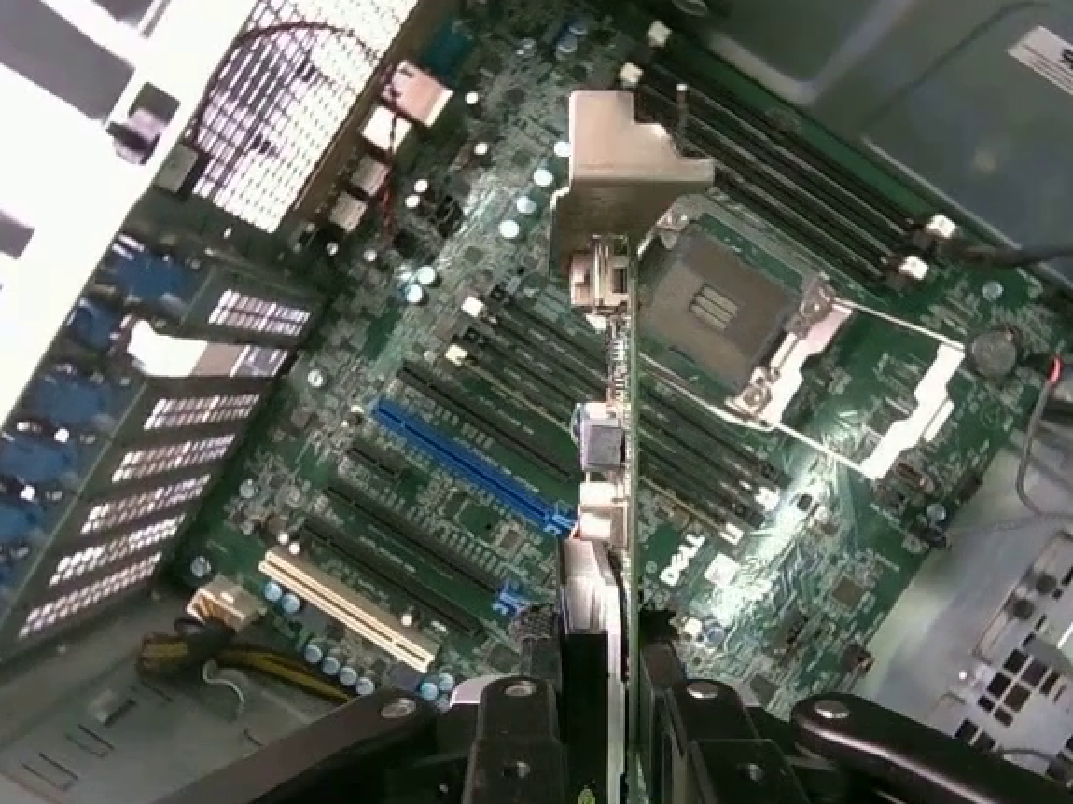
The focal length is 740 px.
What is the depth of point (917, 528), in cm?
32.6
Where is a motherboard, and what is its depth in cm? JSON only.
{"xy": [396, 512], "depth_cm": 32.7}
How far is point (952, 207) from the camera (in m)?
0.31
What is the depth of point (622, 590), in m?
0.15
